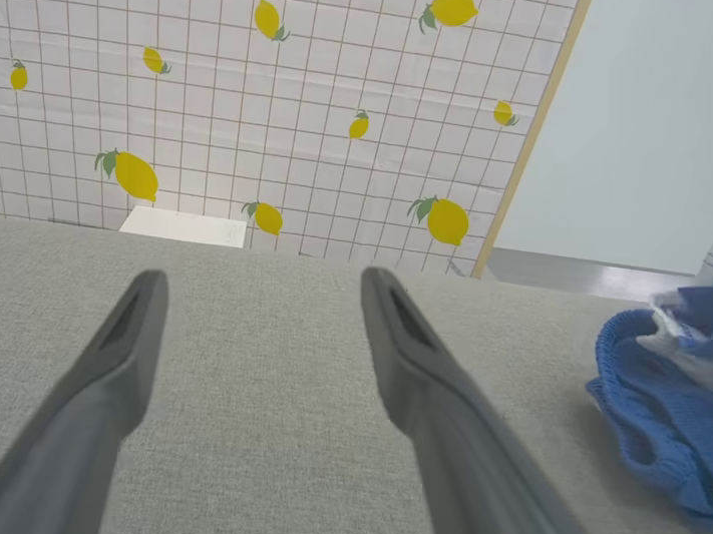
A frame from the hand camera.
What's the depth of the point at (262,78) in this frame? Give it in millimeters. Answer in a sentence.

Looking through the camera, the point at (262,78) is about 788 millimeters away.

Say the depth of the point at (695,348). Give it in millimeters. Answer in a sentence.

From the viewpoint of this photo, the point at (695,348) is 282 millimeters away.

How far away from the viewer does the point at (314,311) sit? Give it in millimeters. Answer in a sentence.

The distance between the lens and the point at (314,311) is 349 millimeters.

Given the point at (133,472) and the point at (632,34), return the one farther from the camera. Answer in a sentence.

Between the point at (133,472) and the point at (632,34), the greater distance from the camera belongs to the point at (632,34).

